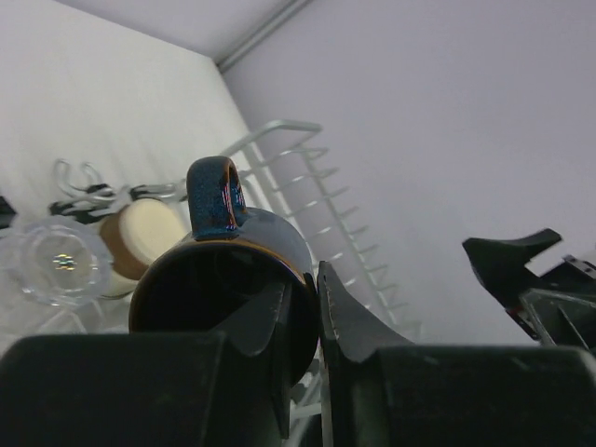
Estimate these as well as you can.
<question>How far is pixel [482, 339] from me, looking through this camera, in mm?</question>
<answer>I'd estimate 809 mm.</answer>
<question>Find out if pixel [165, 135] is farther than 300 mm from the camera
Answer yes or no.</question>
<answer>Yes.</answer>
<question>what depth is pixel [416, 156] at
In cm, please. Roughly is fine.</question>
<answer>Around 79 cm.</answer>
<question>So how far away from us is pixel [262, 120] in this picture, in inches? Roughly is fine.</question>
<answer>36 in, roughly.</answer>
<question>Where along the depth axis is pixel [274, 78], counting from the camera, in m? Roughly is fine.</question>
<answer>Somewhere near 0.87 m.</answer>
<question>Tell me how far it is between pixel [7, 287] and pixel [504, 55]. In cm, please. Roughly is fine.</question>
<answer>My estimate is 82 cm.</answer>
